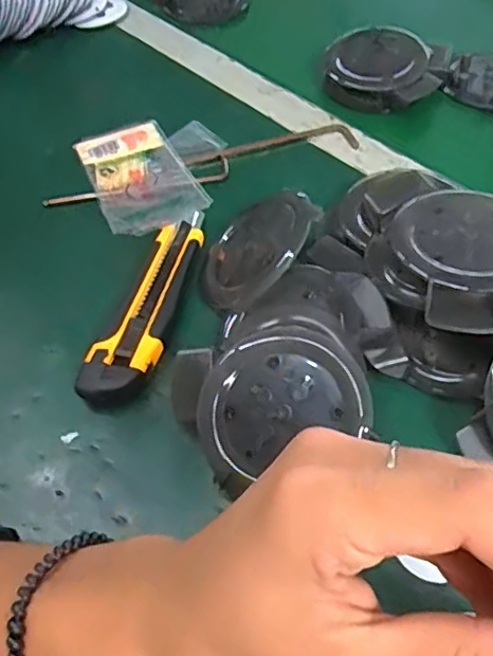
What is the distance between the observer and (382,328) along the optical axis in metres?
0.347

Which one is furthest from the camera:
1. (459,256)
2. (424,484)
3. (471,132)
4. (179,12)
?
(179,12)

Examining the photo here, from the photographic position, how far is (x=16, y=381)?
14.92 inches

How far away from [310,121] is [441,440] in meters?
0.296

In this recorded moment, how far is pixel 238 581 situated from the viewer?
166mm

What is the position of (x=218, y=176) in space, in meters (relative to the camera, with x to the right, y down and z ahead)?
(-0.021, -0.115, 0.471)

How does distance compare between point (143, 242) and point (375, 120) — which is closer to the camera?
point (143, 242)

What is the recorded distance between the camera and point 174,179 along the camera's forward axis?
45.5 centimetres

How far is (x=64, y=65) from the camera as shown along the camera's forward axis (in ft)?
1.884

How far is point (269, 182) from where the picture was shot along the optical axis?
0.467 m

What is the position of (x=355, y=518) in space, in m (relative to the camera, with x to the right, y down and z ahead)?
(0.027, 0.047, 0.146)

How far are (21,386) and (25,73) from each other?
323 mm

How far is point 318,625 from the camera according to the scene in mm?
159

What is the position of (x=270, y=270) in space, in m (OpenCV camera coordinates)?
(0.014, -0.034, 0.359)

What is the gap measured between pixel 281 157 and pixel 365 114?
0.112 meters

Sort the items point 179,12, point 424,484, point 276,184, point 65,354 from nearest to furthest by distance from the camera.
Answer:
1. point 424,484
2. point 65,354
3. point 276,184
4. point 179,12

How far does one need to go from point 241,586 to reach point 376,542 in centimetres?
4.4

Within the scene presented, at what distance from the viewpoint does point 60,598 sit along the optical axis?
0.213m

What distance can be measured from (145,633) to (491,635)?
0.336 ft

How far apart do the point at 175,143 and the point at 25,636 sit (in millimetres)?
381

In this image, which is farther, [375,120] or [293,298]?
[375,120]

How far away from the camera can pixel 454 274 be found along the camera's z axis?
1.089 ft

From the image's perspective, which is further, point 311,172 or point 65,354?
point 311,172
